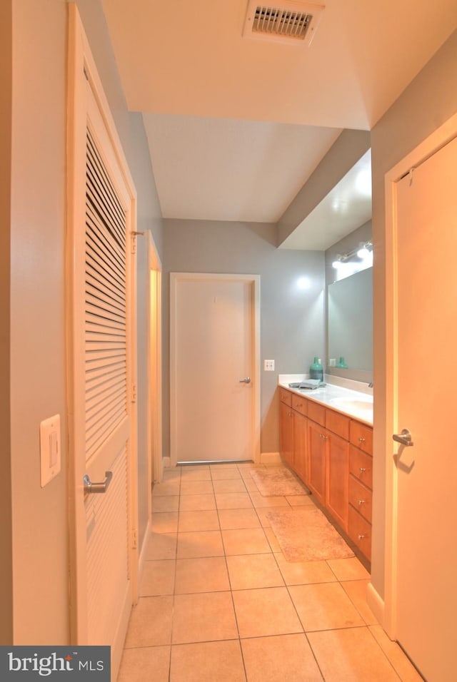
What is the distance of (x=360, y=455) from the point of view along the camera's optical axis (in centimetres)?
189

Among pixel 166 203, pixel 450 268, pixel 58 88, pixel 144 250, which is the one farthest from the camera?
pixel 166 203

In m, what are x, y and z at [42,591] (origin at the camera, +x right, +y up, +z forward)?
(-0.35, -0.46, 0.58)

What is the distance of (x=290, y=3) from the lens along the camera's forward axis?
1.00 m

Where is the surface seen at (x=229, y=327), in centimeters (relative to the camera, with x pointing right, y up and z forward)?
(1, 16, 356)

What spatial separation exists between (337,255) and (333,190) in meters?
1.24

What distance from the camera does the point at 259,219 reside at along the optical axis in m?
3.51

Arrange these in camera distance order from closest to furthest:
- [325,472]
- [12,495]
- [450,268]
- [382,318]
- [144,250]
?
[12,495] → [450,268] → [382,318] → [144,250] → [325,472]

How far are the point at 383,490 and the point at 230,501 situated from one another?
4.98 feet

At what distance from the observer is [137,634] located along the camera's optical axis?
55.9 inches

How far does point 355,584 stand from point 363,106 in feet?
8.10

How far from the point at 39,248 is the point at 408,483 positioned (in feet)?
5.09

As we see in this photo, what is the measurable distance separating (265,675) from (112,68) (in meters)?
2.43

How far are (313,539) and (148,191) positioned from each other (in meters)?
2.66

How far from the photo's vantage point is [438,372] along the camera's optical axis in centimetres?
116

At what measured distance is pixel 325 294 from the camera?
365cm

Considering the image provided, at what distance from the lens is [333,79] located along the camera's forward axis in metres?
1.30

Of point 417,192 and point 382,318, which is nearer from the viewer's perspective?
point 417,192

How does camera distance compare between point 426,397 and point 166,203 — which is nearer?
point 426,397

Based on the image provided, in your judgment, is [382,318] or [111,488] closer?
[111,488]

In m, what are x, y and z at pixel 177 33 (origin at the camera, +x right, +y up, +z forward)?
(-0.18, 1.10, 1.11)

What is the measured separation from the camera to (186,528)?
2273 millimetres

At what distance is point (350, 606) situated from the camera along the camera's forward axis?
5.21 feet
